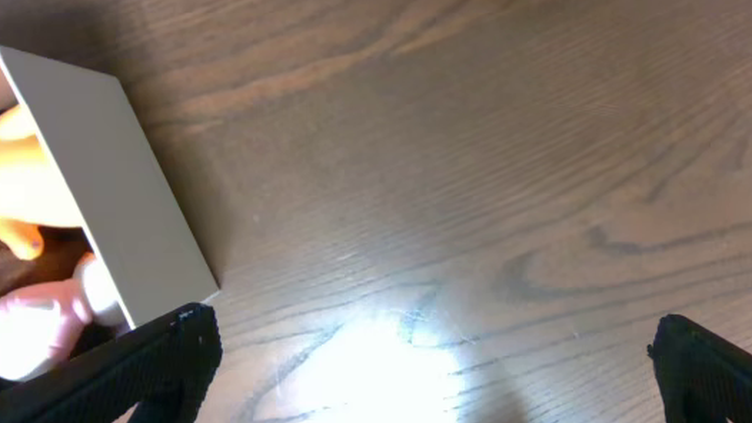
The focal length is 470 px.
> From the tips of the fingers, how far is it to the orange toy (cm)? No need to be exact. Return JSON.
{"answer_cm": 33}
